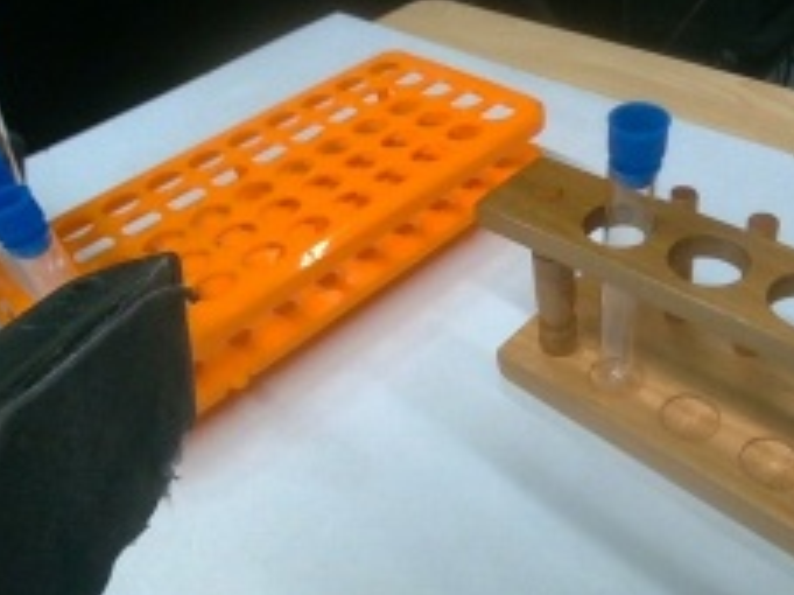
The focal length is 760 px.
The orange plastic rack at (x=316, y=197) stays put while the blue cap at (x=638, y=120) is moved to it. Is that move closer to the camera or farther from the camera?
farther
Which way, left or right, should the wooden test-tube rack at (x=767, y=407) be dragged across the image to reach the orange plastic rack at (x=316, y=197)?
left
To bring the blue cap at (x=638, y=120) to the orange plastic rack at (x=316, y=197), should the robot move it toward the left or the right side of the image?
left
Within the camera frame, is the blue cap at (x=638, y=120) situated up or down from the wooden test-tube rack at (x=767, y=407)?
up
